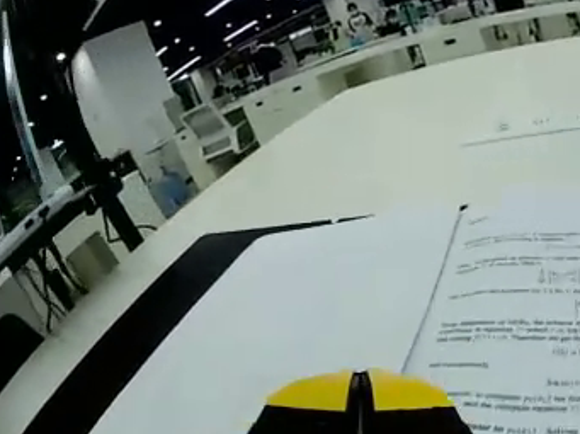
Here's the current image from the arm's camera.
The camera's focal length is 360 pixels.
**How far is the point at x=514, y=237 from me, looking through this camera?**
Approximately 153mm.

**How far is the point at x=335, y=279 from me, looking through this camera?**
Approximately 205mm.

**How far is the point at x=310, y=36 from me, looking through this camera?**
Approximately 5330mm.

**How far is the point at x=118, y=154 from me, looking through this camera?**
Approximately 4230mm.

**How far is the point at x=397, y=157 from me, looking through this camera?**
Approximately 345mm.

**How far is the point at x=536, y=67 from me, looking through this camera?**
Approximately 439mm.

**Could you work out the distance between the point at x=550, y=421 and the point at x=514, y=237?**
Approximately 102mm.

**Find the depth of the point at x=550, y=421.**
Approximately 74mm.

